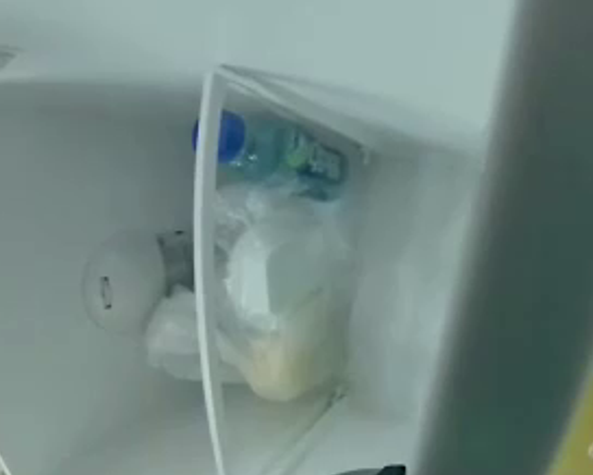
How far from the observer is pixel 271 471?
1.168 ft

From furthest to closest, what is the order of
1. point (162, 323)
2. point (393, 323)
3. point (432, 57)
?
1. point (393, 323)
2. point (162, 323)
3. point (432, 57)

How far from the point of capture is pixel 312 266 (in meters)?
0.377

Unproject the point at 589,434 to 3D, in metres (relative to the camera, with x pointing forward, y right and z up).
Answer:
(0.124, 0.174, -0.121)

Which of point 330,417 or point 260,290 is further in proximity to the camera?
point 330,417

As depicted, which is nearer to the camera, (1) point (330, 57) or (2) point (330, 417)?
(1) point (330, 57)

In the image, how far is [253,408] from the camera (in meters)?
0.488

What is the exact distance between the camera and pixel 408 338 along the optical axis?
445 millimetres

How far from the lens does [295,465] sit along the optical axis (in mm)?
368

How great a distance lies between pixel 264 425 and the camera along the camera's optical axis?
446mm

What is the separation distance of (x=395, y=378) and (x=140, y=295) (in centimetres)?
37.5

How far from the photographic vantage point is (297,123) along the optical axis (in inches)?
12.51

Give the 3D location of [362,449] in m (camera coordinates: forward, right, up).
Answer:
(0.392, 0.075, -0.291)

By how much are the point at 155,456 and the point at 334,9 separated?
0.490m

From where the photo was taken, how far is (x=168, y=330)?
40.4 centimetres

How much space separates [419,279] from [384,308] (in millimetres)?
70

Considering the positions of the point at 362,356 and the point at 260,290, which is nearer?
the point at 260,290

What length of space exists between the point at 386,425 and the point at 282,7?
0.508 meters

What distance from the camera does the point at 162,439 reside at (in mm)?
417

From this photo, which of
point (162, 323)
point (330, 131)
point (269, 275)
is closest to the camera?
point (269, 275)

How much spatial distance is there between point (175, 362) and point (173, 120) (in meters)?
0.284

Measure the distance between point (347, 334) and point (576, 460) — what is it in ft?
1.241

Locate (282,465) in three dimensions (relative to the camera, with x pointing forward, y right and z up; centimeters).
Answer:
(36.6, -3.5, -27.9)
